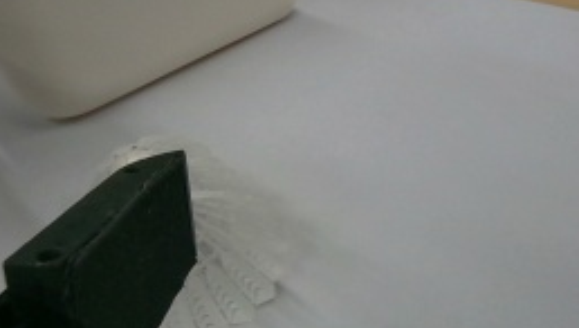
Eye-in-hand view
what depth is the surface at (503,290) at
19.1cm
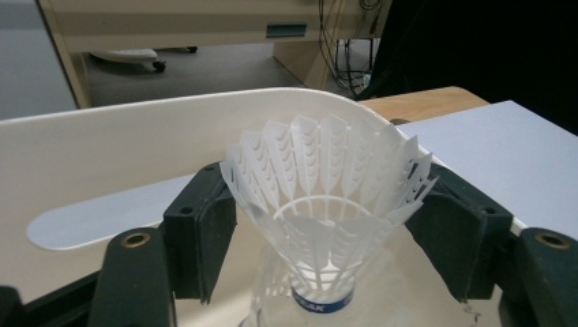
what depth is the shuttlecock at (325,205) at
12.7cm
